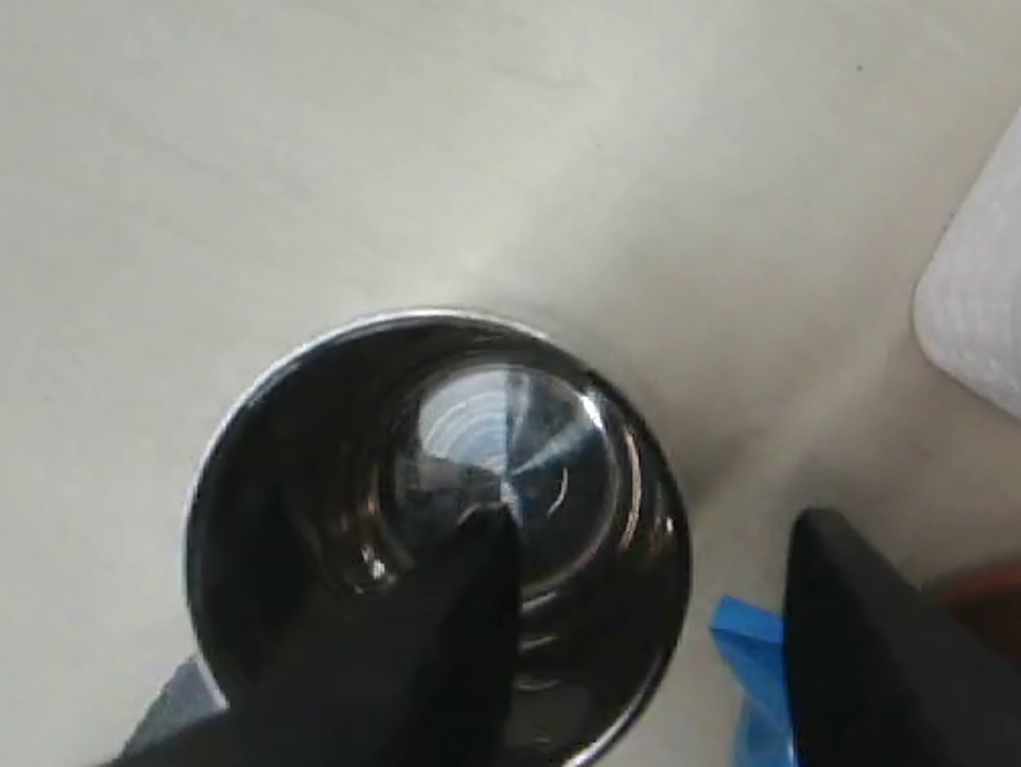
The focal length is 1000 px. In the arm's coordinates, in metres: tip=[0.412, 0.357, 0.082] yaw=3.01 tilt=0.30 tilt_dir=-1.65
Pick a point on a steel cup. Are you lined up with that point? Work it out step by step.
Steel cup: pixel (489, 432)
Going straight down, the gripper lands at: (633, 484)
Error right in the image: about -0.028 m
Error up in the image: about 0.009 m
Image right, in the arm's axes = (cos(yaw), sin(yaw)) = (cos(3.01), sin(3.01)) = (-0.991, 0.131)
Image up, in the arm's axes = (-sin(yaw), cos(yaw)) = (-0.131, -0.991)
Move = error right * image right + error up * image up = -0.028 * (-0.991, 0.131) + 0.009 * (-0.131, -0.991) = (0.027, -0.013) m
Goal = tip + move = (0.412, 0.357) + (0.027, -0.013) = (0.439, 0.344) m
Length of the move = sqrt(0.027^2 + (-0.013)^2) = 0.030 m
Lined up (within 0.02 m)? 0.030 >= 0.02, so no
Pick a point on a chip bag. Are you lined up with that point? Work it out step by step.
Chip bag: pixel (761, 757)
Going straight down, the gripper lands at: (633, 484)
Error right in the image: about 0.024 m
Error up in the image: about -0.046 m
Image right, in the arm's axes = (cos(yaw), sin(yaw)) = (cos(3.01), sin(3.01)) = (-0.991, 0.131)
Image up, in the arm's axes = (-sin(yaw), cos(yaw)) = (-0.131, -0.991)
Move = error right * image right + error up * image up = 0.024 * (-0.991, 0.131) + (-0.046) * (-0.131, -0.991) = (-0.018, 0.049) m
Goal = tip + move = (0.412, 0.357) + (-0.018, 0.049) = (0.394, 0.406) m
Length of the move = sqrt((-0.018)^2 + 0.049^2) = 0.052 m
Lined up (within 0.02 m)? 0.052 >= 0.02, so no
